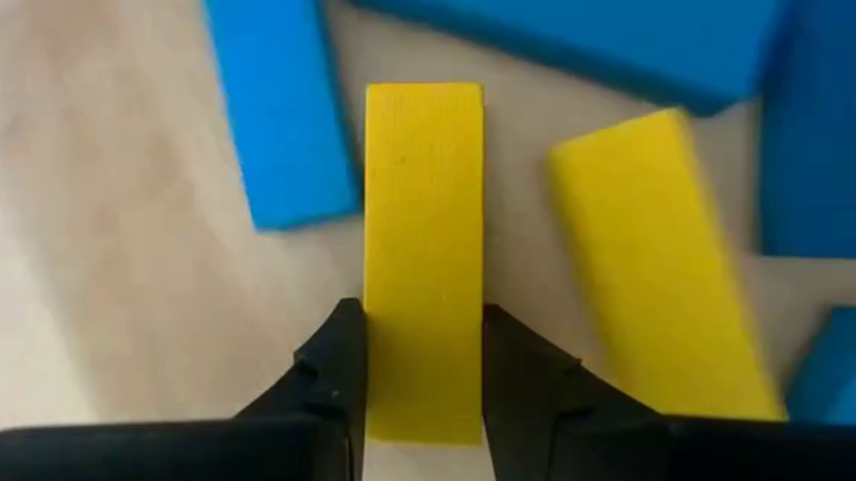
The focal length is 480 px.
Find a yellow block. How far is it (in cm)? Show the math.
Position in the image: (422, 116)
Edge pixels: (422, 441), (425, 85)
Size in pixels = sqrt((425 - 422)^2 + (441 - 85)^2) = 356 px
Actual size: about 6.8 cm
Distance from the camera = focal length * actual size / size in pixels = 480 * 6.8 / 356 = 9.2 cm
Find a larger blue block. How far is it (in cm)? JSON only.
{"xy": [666, 34], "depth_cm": 9.5}
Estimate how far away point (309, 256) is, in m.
0.116
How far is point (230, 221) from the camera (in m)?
0.118
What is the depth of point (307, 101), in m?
0.103
